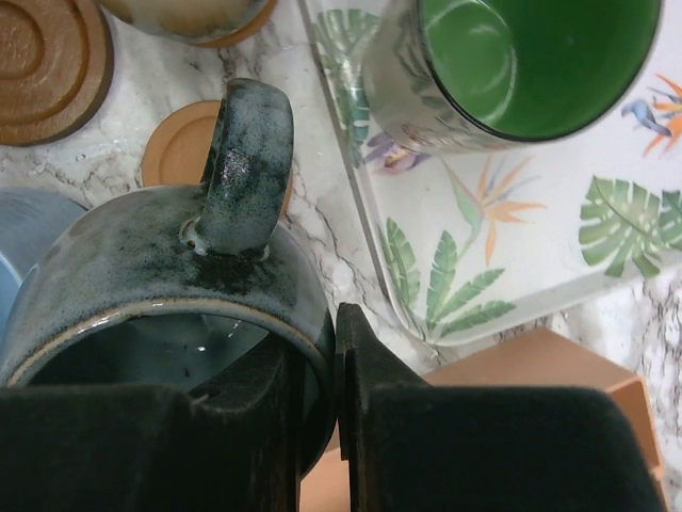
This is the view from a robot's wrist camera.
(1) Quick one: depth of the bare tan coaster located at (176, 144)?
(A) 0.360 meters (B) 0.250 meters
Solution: (B)
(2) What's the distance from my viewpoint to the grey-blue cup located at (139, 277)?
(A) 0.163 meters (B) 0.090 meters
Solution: (B)
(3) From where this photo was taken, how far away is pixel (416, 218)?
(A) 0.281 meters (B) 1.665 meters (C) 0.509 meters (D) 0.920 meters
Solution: (A)
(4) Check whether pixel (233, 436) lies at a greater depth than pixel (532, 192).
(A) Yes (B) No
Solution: (B)
